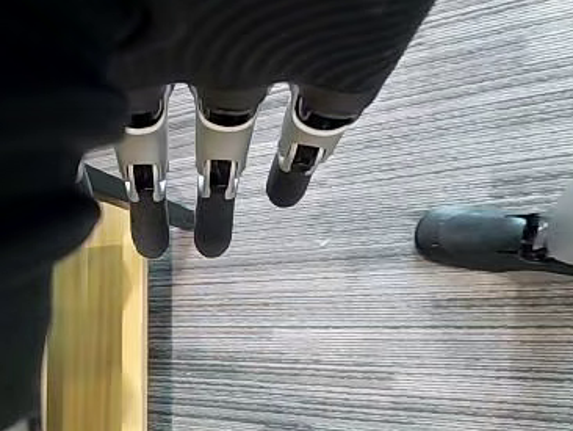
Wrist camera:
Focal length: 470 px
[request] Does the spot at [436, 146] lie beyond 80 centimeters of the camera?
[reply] no
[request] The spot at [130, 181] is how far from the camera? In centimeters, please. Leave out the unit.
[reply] 14.8
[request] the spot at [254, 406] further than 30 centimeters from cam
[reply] yes
